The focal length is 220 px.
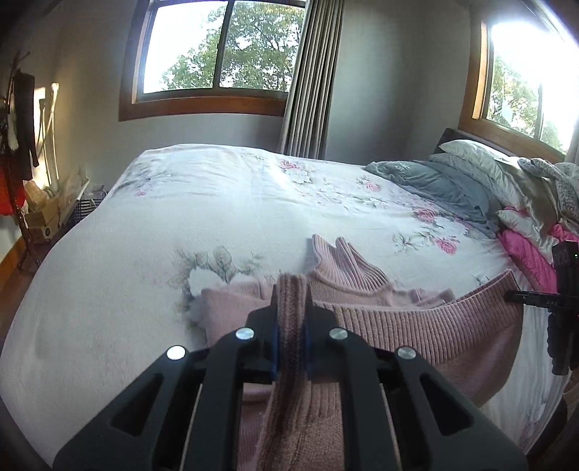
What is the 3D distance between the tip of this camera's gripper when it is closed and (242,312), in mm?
177

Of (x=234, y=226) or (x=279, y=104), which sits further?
(x=279, y=104)

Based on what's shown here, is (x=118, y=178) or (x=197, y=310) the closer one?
(x=197, y=310)

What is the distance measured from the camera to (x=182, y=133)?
4.810 ft

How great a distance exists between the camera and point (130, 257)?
306 millimetres

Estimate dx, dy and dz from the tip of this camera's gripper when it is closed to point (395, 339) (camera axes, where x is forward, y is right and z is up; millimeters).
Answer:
(12, 79, -42)

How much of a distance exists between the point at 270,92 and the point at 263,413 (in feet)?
6.261

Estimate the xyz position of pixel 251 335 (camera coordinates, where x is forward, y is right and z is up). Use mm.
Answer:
(79, -15, -37)

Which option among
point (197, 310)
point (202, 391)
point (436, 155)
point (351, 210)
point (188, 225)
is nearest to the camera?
point (202, 391)

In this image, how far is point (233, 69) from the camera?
4.488 feet

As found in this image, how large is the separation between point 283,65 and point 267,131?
0.611 metres

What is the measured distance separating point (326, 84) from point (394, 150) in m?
0.975

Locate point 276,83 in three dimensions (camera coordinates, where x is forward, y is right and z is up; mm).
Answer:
(1504, -119, 1271)

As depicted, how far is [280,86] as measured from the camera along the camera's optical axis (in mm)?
1526

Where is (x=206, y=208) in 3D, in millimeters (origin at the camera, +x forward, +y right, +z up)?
(493, -199, 69)

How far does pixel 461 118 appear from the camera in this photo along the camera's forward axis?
1226 mm

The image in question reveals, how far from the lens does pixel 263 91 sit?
1.502m

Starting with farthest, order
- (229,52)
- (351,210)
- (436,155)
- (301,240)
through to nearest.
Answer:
1. (229,52)
2. (436,155)
3. (351,210)
4. (301,240)

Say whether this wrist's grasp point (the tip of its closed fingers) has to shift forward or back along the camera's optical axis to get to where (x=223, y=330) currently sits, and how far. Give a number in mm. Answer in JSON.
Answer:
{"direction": "forward", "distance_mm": 122}

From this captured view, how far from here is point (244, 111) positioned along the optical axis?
4.975 feet

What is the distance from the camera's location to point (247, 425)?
0.550 ft

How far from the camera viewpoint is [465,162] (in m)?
0.921

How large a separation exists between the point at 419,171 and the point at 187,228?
1.179 meters

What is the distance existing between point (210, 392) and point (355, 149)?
2.042 metres

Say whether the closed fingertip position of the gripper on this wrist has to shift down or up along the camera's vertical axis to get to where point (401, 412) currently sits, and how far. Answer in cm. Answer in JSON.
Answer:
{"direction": "down", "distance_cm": 2.1}

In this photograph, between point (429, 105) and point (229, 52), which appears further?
point (429, 105)

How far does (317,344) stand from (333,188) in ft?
2.831
